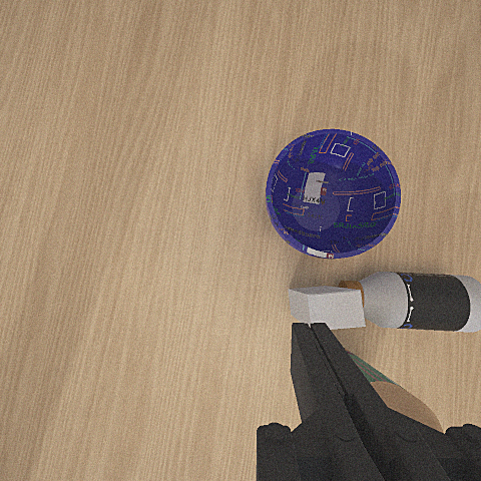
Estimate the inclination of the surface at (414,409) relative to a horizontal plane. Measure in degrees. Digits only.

65

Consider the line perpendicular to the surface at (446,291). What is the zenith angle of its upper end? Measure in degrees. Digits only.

25

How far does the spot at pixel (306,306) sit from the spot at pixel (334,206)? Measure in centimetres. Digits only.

12.4

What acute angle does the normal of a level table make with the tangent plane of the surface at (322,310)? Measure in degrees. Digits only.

90

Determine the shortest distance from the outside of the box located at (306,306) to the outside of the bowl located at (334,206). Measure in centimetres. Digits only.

2.4

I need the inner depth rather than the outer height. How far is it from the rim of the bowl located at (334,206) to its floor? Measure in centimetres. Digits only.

5.4

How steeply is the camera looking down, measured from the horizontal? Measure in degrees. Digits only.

83

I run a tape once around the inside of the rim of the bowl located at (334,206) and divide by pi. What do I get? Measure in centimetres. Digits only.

10.2

